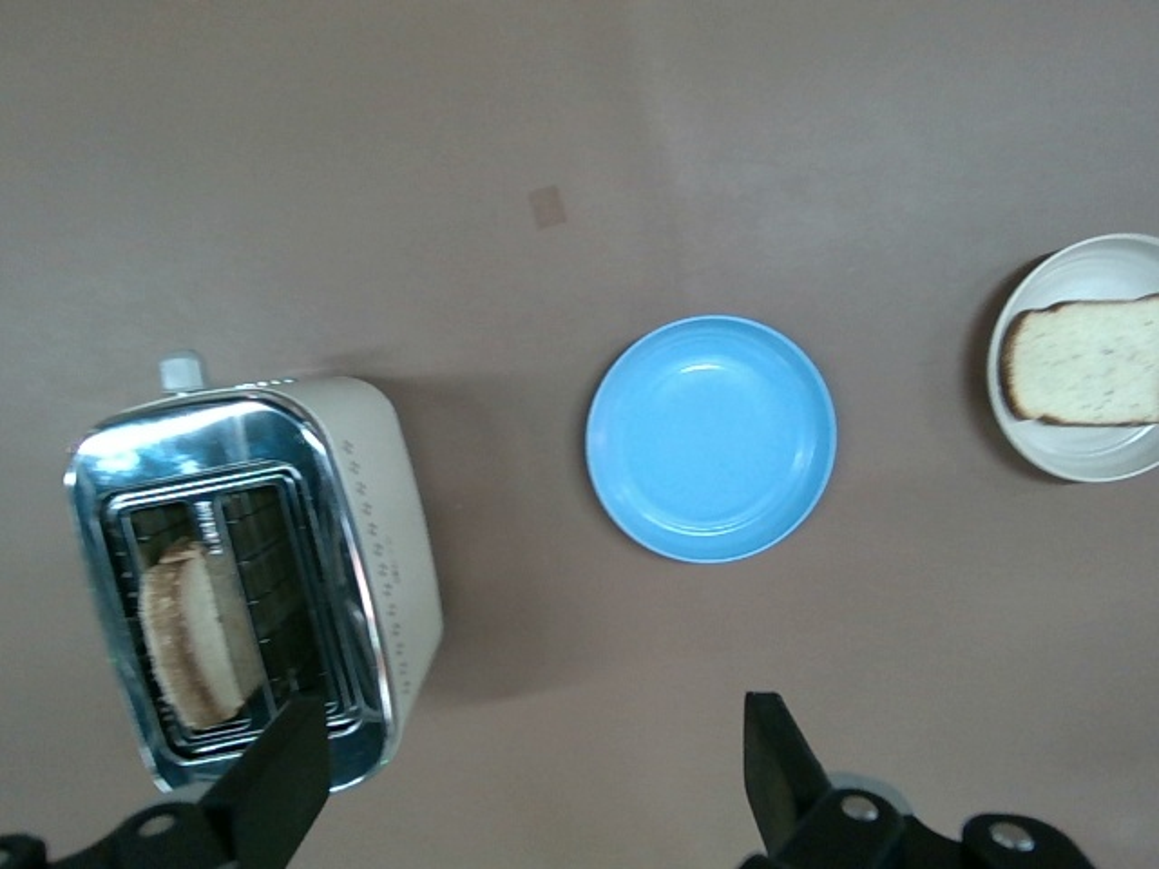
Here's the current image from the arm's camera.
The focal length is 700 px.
depth check: moving the bread slice at pixel (x=1080, y=361) to the toaster at pixel (x=287, y=475), does it go closer to the camera or farther from it? -> closer
Which way along the image's horizontal axis does the toaster at pixel (x=287, y=475) need to go to meet the bread slice at pixel (x=1080, y=361)? Reply with left or right. -> right
To get to the bread slice at pixel (x=1080, y=361), must the blue plate at pixel (x=710, y=420) move right or left in the picture? -> right
From what you can see, is the blue plate at pixel (x=710, y=420) too wide to fit between fingers opened to 36 cm? Reply YES or NO. -> NO
Tell me whether the blue plate at pixel (x=710, y=420) has to head closer to the camera or farther from the camera to reach the toaster at pixel (x=287, y=475). -> closer
